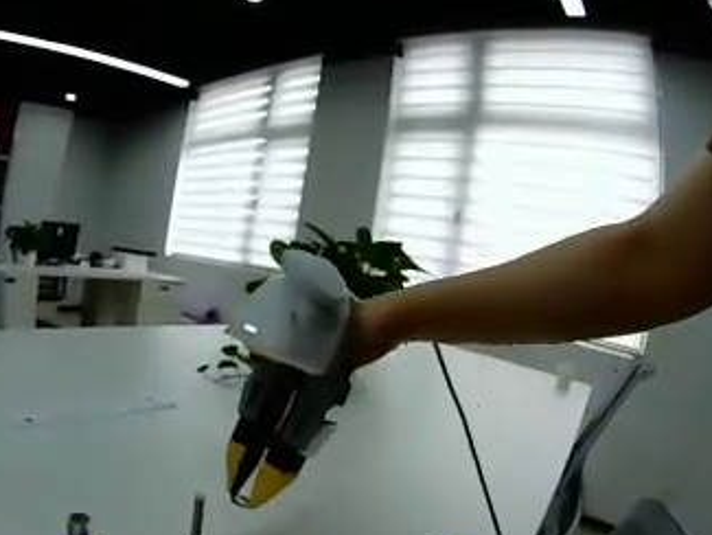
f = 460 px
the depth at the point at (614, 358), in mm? It's about 2060mm away.
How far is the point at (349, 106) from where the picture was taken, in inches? Estimated at 129.1in.
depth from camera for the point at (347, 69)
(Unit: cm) Maybe 333.6cm.
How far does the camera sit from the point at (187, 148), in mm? It's about 4483mm away.
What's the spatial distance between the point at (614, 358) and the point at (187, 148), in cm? About 419.5cm apart.
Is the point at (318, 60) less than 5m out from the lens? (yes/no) yes
